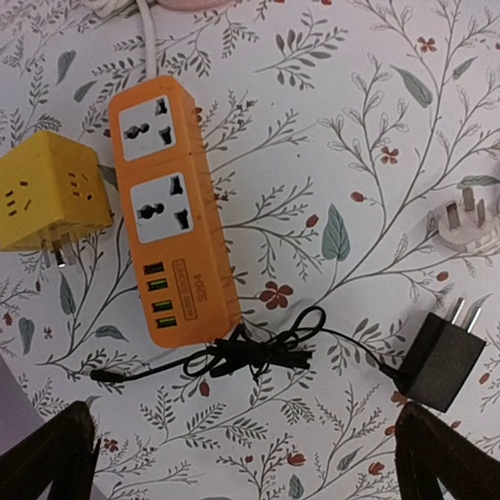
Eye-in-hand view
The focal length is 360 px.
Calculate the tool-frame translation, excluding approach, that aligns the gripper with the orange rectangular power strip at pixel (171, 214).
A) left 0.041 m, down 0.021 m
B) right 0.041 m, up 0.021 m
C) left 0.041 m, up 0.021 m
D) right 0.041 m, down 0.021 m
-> C)
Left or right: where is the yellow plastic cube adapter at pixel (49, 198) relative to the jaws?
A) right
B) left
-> B)
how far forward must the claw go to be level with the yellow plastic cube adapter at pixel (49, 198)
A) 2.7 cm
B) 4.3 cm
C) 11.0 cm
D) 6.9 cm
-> C)
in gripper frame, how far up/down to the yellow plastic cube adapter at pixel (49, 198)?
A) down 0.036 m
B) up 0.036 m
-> B)
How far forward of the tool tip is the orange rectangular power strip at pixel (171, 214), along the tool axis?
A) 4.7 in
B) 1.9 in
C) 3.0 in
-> A)
